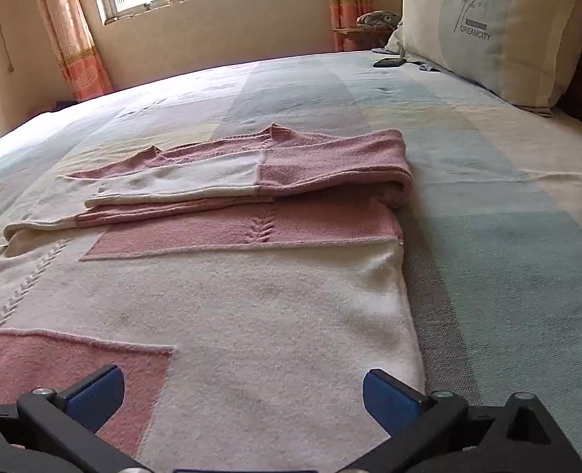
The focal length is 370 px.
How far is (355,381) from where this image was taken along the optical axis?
19.1cm

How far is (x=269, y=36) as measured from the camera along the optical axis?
7.488ft

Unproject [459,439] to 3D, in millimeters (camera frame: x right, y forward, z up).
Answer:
(45, 79, -50)

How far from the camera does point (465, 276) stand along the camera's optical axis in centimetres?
25.5

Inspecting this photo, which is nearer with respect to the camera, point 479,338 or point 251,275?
point 479,338

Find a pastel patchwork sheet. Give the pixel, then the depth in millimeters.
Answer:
(508, 219), 308 millimeters

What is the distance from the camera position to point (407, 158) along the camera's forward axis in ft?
1.420

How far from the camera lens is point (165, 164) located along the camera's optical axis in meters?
0.495

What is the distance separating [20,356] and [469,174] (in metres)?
0.468

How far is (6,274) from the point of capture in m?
0.327

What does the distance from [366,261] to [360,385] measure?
0.103 meters

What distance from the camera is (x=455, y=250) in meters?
0.280

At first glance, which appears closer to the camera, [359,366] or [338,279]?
[359,366]

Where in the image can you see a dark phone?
(389,61)

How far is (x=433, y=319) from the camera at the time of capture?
0.741ft

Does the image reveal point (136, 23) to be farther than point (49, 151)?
Yes

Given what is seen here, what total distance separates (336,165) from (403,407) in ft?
1.066

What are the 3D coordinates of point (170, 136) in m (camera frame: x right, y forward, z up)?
(-0.204, 0.615, 0.178)

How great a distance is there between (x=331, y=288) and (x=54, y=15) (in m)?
2.866
